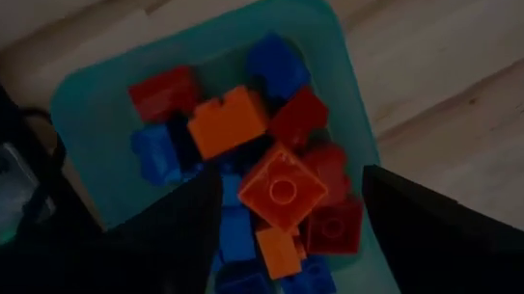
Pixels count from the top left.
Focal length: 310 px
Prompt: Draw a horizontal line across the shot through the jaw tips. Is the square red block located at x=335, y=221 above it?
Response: no

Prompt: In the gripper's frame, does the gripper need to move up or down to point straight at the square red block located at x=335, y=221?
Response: down

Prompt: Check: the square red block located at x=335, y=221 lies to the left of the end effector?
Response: no

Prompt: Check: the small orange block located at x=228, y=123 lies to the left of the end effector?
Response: yes

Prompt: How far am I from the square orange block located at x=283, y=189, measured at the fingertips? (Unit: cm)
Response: 4.1 cm

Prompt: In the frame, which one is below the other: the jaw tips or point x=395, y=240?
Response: point x=395, y=240

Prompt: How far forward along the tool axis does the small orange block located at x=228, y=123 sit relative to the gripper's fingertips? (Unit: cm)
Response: 3.8 cm

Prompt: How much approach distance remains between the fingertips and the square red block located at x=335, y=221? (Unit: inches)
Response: 2.3 in

